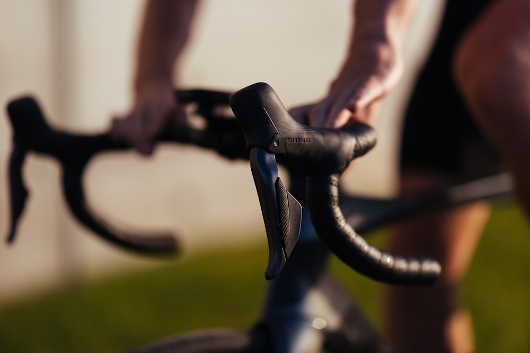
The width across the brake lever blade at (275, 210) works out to 3.4 cm.
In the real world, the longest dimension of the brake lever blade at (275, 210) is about 10.5 cm.
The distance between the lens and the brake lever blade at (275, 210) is 83.6 cm.
